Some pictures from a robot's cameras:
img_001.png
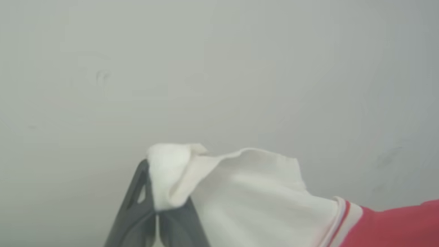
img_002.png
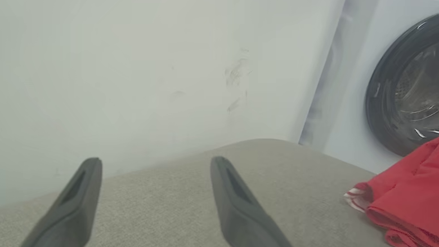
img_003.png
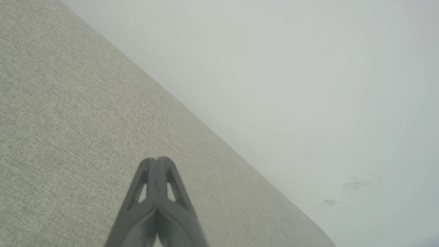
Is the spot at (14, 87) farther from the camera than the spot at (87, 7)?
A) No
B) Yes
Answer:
A) No
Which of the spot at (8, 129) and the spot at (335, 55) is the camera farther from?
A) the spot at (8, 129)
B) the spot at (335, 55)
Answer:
B) the spot at (335, 55)
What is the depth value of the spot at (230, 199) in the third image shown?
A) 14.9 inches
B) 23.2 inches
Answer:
A) 14.9 inches
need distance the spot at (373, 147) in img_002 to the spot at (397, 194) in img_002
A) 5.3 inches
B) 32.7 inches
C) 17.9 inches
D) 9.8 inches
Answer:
B) 32.7 inches
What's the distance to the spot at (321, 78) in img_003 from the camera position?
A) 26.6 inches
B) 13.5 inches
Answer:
A) 26.6 inches
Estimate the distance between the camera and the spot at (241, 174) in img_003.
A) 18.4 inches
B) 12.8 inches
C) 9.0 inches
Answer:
A) 18.4 inches
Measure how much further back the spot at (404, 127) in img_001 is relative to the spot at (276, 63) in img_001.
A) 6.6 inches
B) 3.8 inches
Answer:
A) 6.6 inches
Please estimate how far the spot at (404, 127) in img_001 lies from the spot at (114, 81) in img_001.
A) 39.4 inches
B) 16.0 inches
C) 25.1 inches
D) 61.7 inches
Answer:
C) 25.1 inches
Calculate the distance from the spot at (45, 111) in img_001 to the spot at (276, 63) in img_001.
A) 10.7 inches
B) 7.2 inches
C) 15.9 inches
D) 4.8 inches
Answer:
C) 15.9 inches
